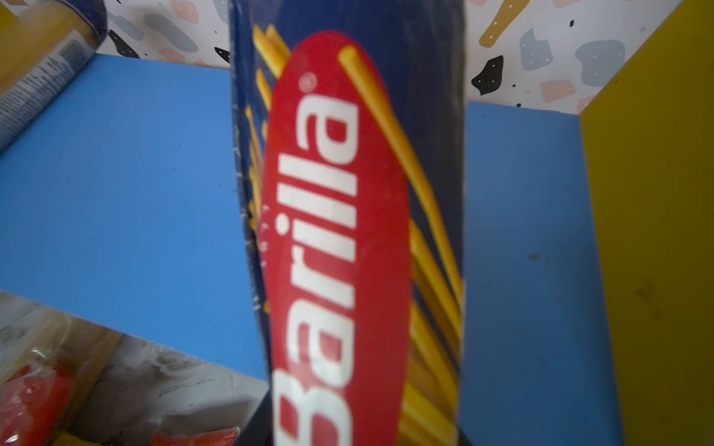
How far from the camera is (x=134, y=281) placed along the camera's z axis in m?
0.150

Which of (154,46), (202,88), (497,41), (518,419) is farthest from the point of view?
(154,46)

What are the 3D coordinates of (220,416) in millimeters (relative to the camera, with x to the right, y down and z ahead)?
(-127, 178, 242)

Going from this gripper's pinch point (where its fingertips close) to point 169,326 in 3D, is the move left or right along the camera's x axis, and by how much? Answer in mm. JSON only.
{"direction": "left", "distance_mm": 101}

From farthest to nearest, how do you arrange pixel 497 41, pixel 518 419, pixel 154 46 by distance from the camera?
pixel 154 46 → pixel 497 41 → pixel 518 419

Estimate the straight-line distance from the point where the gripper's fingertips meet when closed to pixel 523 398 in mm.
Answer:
87

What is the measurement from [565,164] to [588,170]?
13 mm

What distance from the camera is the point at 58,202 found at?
6.93 inches

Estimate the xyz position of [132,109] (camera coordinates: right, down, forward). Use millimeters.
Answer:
(-182, -87, 208)

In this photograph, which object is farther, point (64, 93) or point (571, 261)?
point (64, 93)

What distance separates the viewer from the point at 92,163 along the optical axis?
0.616 feet

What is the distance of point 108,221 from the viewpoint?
0.549ft

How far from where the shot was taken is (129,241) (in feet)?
0.526

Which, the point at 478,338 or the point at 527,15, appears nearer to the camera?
the point at 478,338

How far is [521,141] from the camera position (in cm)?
17.0

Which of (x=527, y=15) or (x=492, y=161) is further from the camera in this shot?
(x=527, y=15)

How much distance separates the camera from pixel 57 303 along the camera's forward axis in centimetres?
14.8

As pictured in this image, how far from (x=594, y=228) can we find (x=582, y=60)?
0.211 meters

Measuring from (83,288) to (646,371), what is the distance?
0.951 feet

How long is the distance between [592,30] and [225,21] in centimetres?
38.2

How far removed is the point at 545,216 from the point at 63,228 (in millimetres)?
309

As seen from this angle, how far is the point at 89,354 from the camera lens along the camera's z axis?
0.251 m

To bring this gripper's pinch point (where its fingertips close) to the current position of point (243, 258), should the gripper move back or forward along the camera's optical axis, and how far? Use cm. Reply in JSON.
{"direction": "forward", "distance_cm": 5.7}

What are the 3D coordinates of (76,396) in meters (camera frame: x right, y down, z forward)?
(-0.264, 0.158, 0.240)

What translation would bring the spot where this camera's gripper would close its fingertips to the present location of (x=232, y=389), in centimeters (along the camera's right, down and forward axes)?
(-11.8, 10.8, 15.6)

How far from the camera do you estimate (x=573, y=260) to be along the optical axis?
0.451 ft

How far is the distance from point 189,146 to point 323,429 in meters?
0.206
